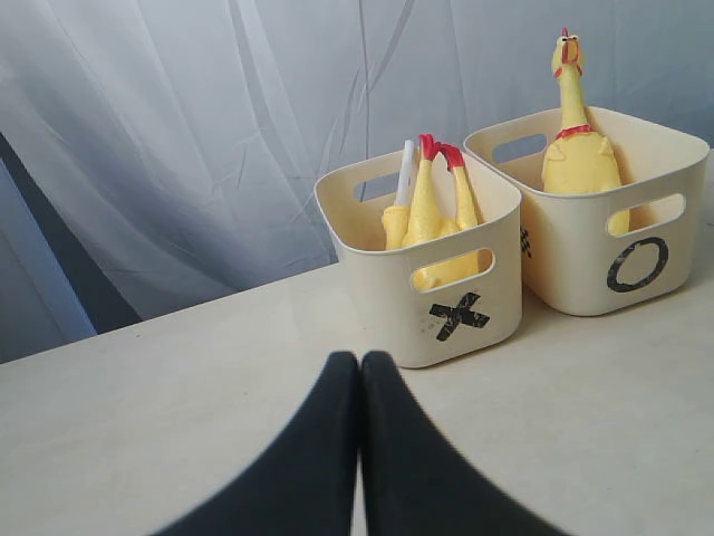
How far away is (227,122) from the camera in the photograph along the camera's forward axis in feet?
2.66

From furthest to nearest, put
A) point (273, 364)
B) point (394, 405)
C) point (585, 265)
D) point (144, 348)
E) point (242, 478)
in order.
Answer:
point (144, 348), point (273, 364), point (585, 265), point (394, 405), point (242, 478)

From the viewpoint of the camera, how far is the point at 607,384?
48.1 centimetres

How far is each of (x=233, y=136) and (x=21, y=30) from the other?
0.30 metres

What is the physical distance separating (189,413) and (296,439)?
526 mm

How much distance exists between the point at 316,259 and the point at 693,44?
70.4cm

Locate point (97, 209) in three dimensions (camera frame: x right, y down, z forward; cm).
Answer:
(-42.9, -5.6, 92.0)

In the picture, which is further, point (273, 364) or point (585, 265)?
point (273, 364)

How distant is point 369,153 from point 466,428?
501 millimetres

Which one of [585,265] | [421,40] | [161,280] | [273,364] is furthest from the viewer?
[161,280]

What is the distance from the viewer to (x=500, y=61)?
83.6cm

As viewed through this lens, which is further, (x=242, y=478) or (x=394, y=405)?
(x=394, y=405)

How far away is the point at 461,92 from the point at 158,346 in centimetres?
56.6

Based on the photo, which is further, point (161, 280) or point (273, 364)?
point (161, 280)

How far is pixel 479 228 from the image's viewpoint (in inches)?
18.55

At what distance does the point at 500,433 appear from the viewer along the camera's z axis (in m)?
0.46

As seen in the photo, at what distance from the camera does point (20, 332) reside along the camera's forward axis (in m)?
1.07

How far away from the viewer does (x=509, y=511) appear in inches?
2.52

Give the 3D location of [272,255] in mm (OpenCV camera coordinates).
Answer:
(-143, 21, 946)

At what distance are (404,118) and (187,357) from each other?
47.0cm

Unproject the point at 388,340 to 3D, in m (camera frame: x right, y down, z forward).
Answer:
(0.032, 0.094, 0.535)

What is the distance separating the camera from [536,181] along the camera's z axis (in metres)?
0.73

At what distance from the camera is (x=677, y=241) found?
52.1 centimetres
